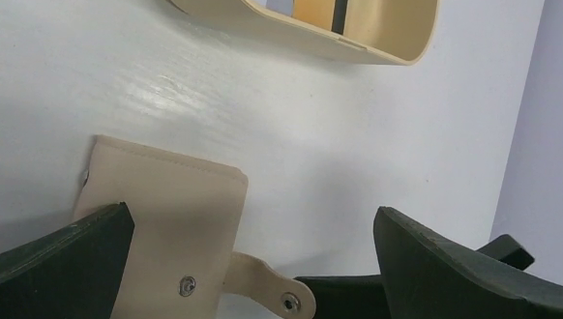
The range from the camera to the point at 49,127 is 13.7 centimetres.
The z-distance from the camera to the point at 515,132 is 72.0 centimetres.
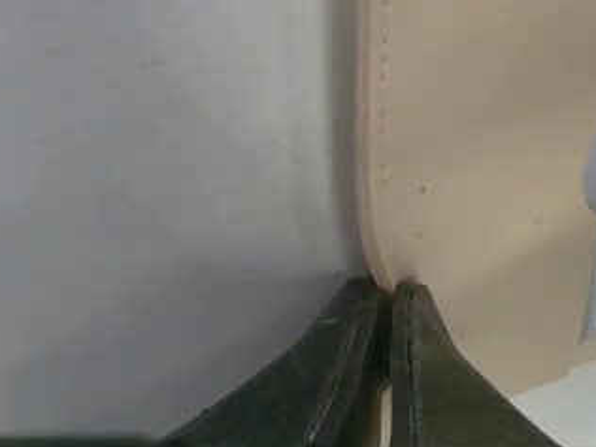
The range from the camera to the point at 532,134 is 15.3 centimetres.
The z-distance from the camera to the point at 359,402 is 9.9 centimetres.
